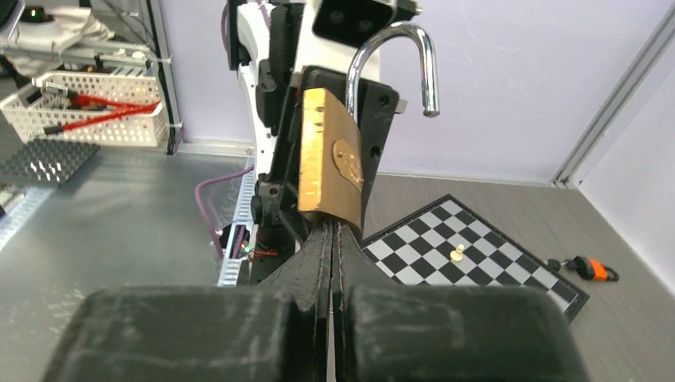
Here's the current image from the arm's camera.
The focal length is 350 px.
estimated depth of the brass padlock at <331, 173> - 13.7 centimetres
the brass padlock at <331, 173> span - 4.8 centimetres
